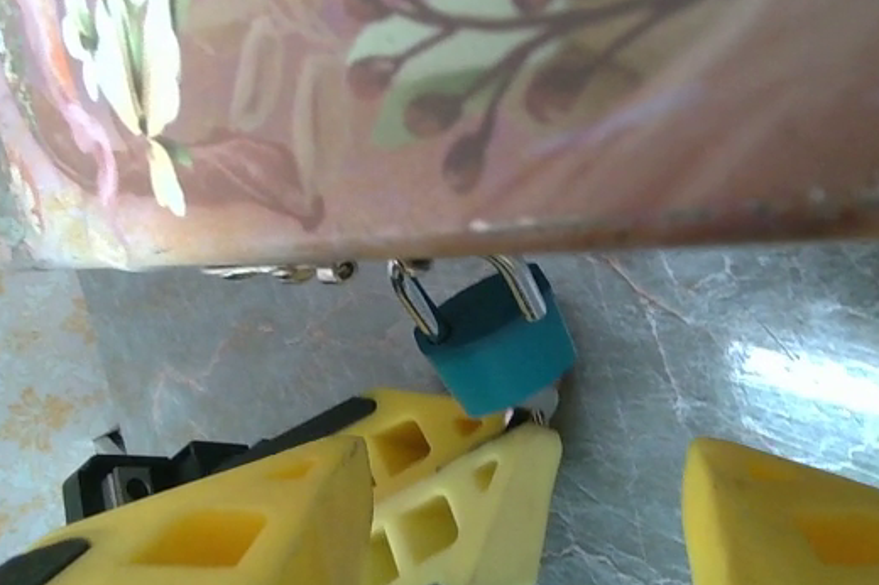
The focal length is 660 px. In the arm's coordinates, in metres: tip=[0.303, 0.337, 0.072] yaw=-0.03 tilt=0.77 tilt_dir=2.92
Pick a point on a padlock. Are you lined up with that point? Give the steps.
Padlock: pixel (494, 349)
Spot straight below the gripper: (712, 336)
Error right in the picture ≈ -0.022 m
Error up in the picture ≈ 0.004 m
Picture right, in the arm's axes = (cos(yaw), sin(yaw)) = (cos(-0.03), sin(-0.03)) = (1.000, -0.030)
Picture up, in the arm's axes = (-sin(yaw), cos(yaw)) = (0.030, 1.000)
Move = error right * picture right + error up * picture up = -0.022 * (1.000, -0.030) + 0.004 * (0.030, 1.000) = (-0.022, 0.005) m
New position = tip + move = (0.303, 0.337) + (-0.022, 0.005) = (0.281, 0.342) m
Length of the move = sqrt((-0.022)^2 + 0.005^2) = 0.023 m
Lined up (within 0.02 m)? 0.023 >= 0.02, so no
